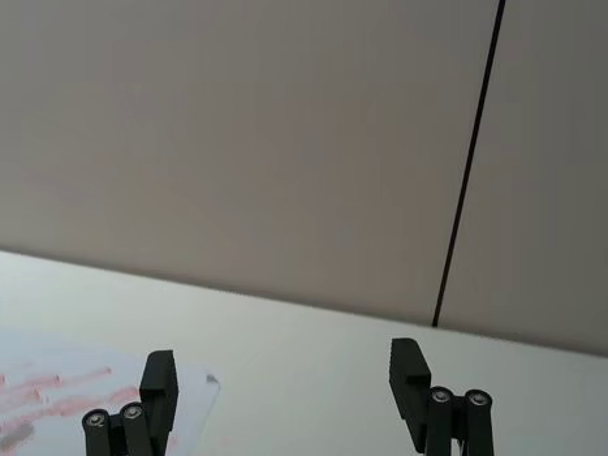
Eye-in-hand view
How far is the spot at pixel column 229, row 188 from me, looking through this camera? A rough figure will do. The spot at pixel column 229, row 188 lies at roughly 0.44 m from the camera.
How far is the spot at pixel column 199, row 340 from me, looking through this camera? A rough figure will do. The spot at pixel column 199, row 340 lies at roughly 0.43 m from the camera.
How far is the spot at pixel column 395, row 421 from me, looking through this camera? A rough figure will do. The spot at pixel column 395, row 421 lies at roughly 0.37 m from the camera.
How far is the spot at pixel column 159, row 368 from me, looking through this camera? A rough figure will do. The spot at pixel column 159, row 368 lies at roughly 0.16 m from the camera.
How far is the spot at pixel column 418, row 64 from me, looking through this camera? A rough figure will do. The spot at pixel column 418, row 64 lies at roughly 0.36 m from the camera.
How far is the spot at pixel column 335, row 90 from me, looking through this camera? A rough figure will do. The spot at pixel column 335, row 90 lies at roughly 0.38 m from the camera.
